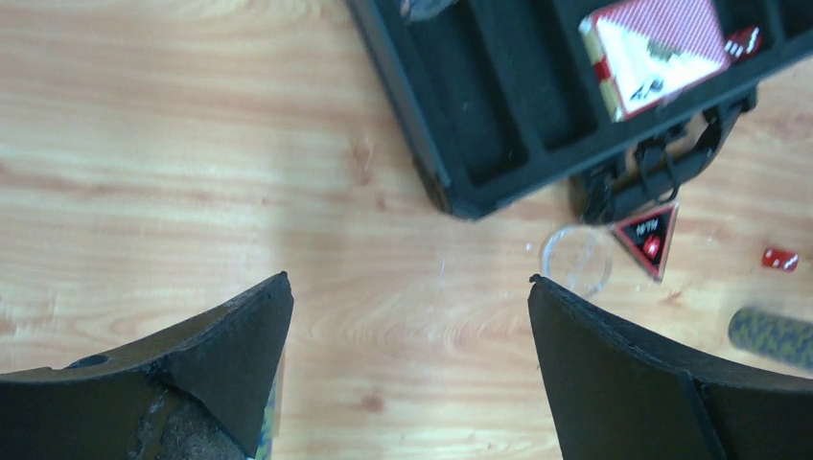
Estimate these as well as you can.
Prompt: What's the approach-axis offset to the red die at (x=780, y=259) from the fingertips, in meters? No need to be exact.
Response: 0.13

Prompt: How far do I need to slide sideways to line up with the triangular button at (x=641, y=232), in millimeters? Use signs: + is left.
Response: -182

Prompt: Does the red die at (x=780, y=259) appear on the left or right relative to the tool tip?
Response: right

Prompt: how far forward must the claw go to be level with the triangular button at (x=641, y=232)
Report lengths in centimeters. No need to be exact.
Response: 13

